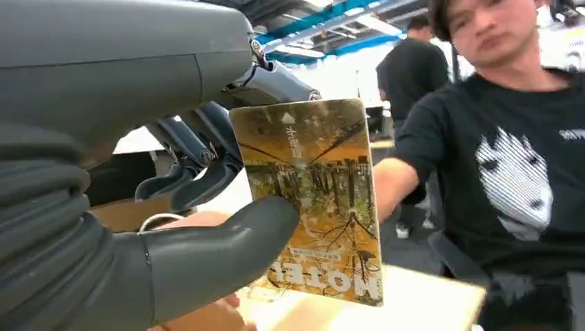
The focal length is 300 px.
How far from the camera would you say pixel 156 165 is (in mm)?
750

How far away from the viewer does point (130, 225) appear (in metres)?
0.690

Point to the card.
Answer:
[308, 200]
